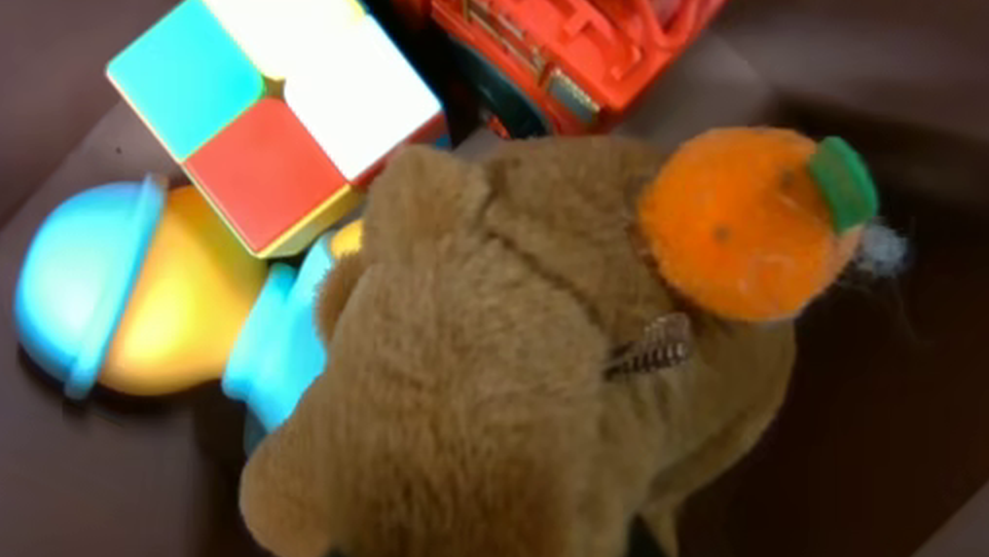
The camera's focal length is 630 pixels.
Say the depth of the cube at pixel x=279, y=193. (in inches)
5.1 in
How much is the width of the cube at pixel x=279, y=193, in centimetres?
2.4 cm
